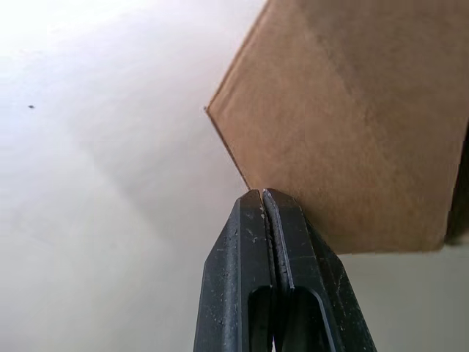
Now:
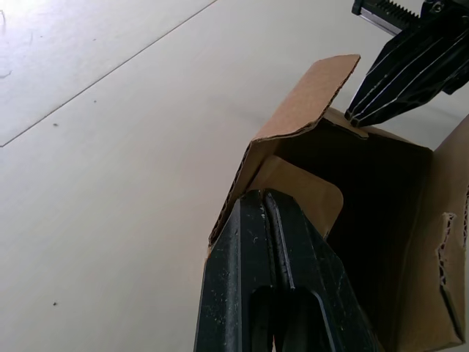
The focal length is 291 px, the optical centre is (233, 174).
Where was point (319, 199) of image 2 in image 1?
moved
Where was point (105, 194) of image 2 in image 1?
[115, 34]
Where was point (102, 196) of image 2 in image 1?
[112, 34]
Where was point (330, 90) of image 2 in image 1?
moved
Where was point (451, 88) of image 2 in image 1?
out of view
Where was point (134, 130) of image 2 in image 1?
out of view
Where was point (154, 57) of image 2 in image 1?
out of view
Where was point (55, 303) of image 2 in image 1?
[29, 105]
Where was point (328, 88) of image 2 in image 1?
moved
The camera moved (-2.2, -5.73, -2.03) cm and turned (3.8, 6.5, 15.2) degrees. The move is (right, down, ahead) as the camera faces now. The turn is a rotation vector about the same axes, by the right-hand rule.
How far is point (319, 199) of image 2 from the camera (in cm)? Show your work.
Match in image 1: it moved, so can't triangulate
Depth by eye ≈ 10.1 cm
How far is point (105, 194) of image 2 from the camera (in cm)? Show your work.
Match in image 1: (115, 34)
Lens distortion: small
Corrected for the turn = (115, 34) rotated by (-3.8, -6.5, -15.2) degrees = (47, 90)
Disparity in y = 90 − 194 = -104 px
Pixels from centre = 90 − 174 = -84 px
Depth = (focal length × move down − pixels from centre × move ahead) / disparity = (291 × (-5.73) − (-84) × (-2.03)) / (-104) = (-1667.43 − 170.52) / (-104) = -1837.95 / (-104) = 17.7 cm
